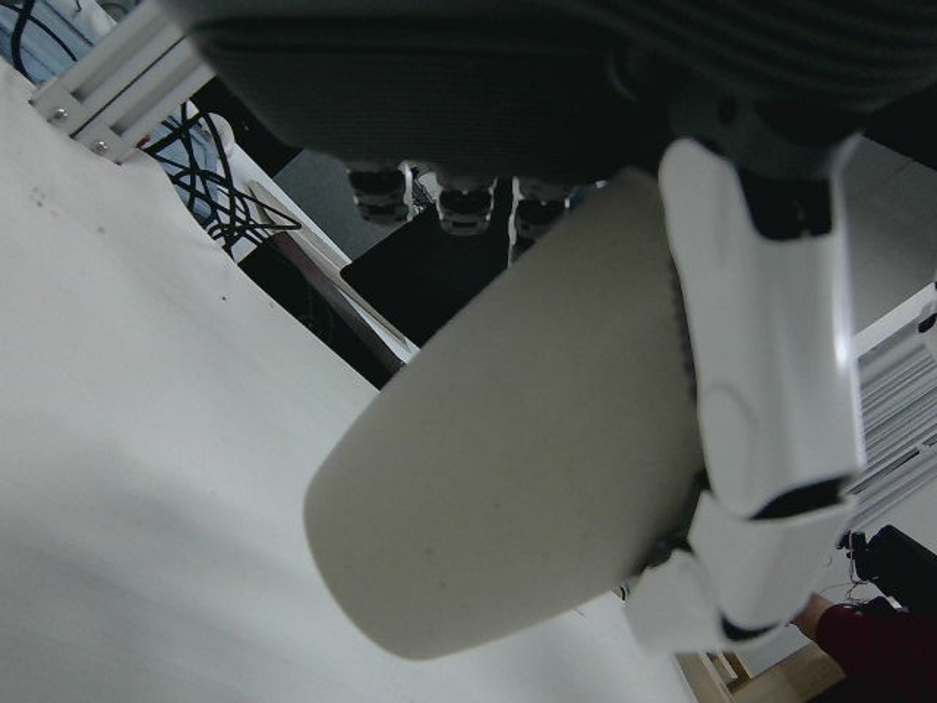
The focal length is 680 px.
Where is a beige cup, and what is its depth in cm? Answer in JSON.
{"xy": [498, 470], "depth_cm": 11.4}
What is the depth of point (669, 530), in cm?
11.3
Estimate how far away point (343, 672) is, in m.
0.365
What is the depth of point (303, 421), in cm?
52.1
